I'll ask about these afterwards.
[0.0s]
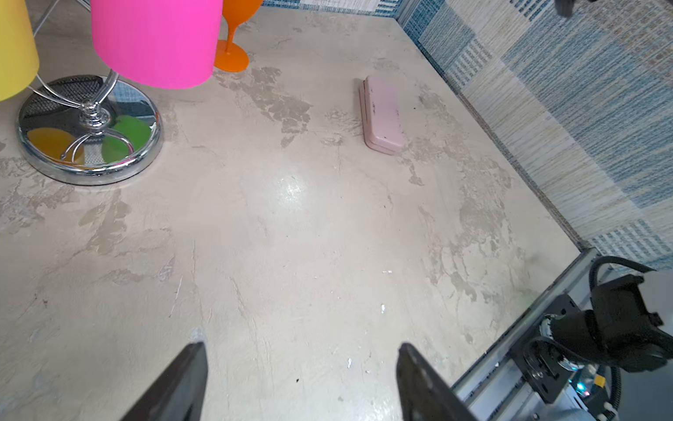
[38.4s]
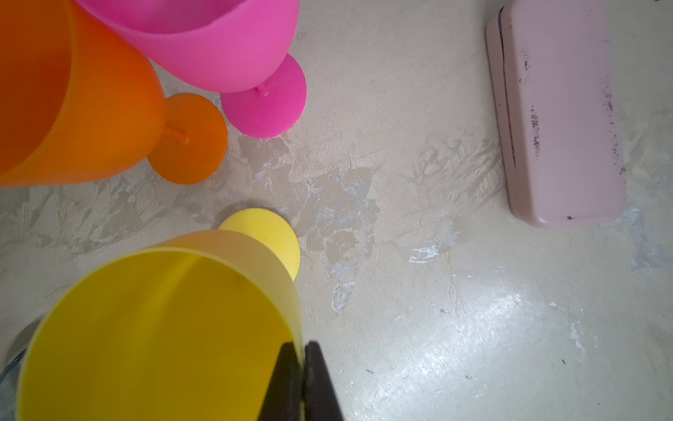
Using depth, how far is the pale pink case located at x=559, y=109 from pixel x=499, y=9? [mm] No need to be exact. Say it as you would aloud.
ninety-six millimetres

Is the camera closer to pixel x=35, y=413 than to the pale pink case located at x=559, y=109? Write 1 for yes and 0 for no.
1

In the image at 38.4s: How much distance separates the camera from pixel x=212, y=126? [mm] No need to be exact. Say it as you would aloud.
two hundred forty millimetres

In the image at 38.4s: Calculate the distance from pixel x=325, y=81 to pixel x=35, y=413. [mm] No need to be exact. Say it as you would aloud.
two hundred forty-six millimetres

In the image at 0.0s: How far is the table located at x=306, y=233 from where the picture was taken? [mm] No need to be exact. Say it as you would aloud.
three hundred ninety-three millimetres

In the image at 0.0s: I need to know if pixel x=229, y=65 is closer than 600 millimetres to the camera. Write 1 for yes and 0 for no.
1

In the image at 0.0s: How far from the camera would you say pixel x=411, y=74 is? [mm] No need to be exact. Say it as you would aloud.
seven hundred twenty-seven millimetres

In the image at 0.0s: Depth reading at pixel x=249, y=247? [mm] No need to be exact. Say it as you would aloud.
three hundred forty-seven millimetres

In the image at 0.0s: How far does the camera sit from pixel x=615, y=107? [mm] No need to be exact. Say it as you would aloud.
six hundred twenty-two millimetres

